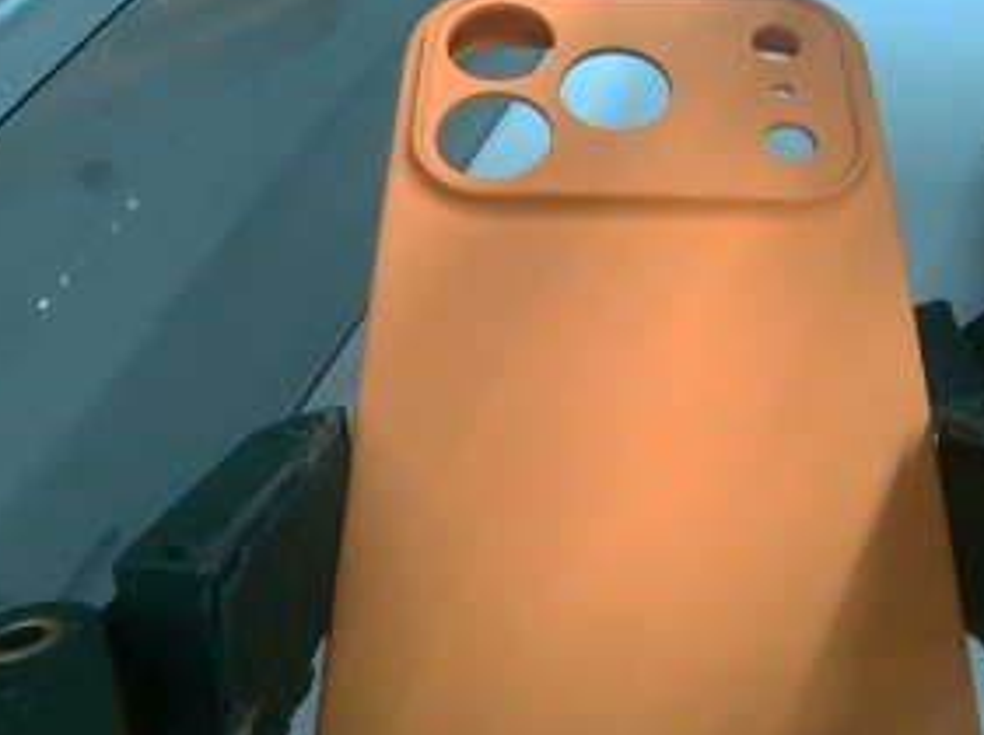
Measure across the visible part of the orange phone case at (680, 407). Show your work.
Real span ≈ 6.9 cm
Edge pixels: (362, 407), (926, 407)
Apparent span = 926 - 362 = 564 px
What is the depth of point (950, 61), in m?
0.23
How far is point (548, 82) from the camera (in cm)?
11.0
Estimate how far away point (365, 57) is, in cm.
21.3
